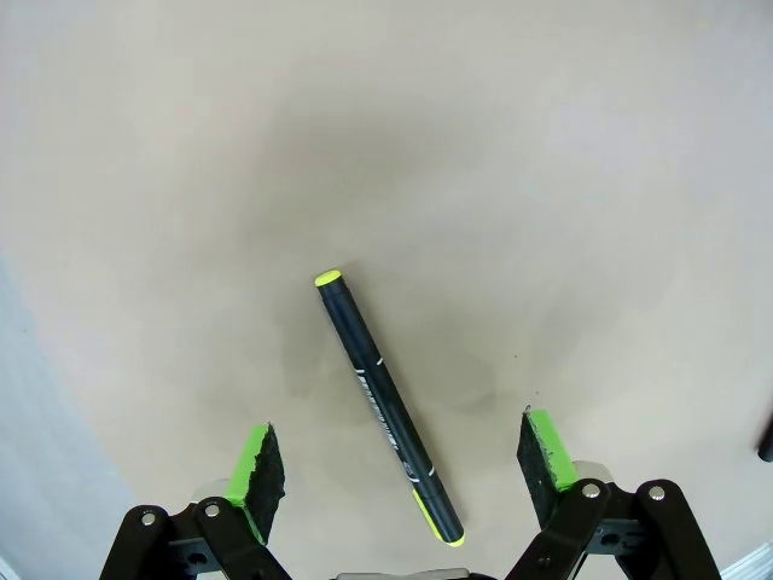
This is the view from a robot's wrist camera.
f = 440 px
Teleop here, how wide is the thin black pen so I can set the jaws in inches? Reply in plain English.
The width across the thin black pen works out to 0.4 inches.

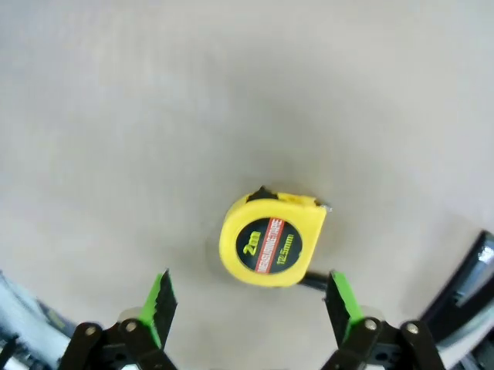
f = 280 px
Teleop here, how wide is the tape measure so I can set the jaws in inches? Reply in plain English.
The width across the tape measure works out to 2.2 inches.

